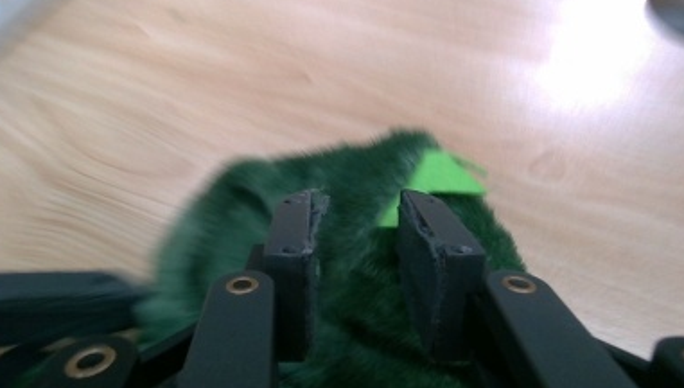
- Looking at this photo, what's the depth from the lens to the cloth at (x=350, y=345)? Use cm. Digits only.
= 9.7
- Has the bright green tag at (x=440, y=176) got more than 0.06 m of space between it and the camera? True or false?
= true
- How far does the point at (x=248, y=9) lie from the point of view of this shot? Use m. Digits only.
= 0.207
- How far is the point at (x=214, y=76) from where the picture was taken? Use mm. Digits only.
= 187
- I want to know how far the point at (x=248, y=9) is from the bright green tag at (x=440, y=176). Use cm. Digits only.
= 15.0
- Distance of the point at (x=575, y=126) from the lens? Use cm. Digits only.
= 15.9
